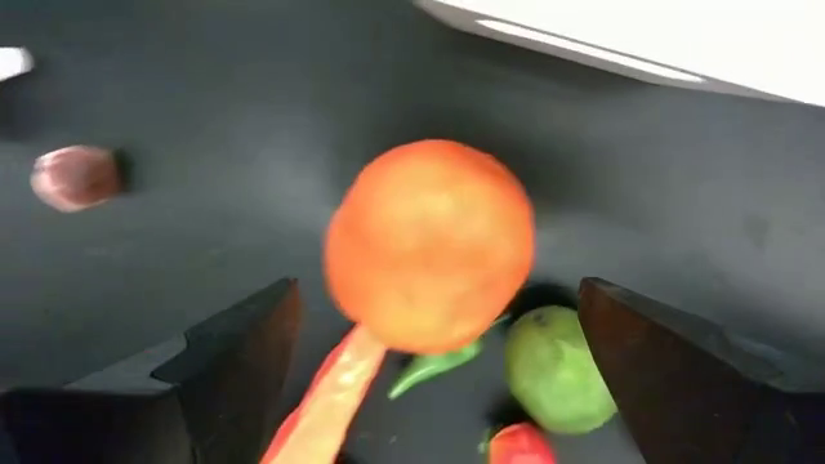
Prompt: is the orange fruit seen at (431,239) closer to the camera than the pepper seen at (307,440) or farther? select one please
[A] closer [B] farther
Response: [A]

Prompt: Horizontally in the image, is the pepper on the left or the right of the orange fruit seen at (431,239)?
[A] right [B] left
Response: [B]

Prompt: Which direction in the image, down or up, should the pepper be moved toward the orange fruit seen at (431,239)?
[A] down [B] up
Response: [B]

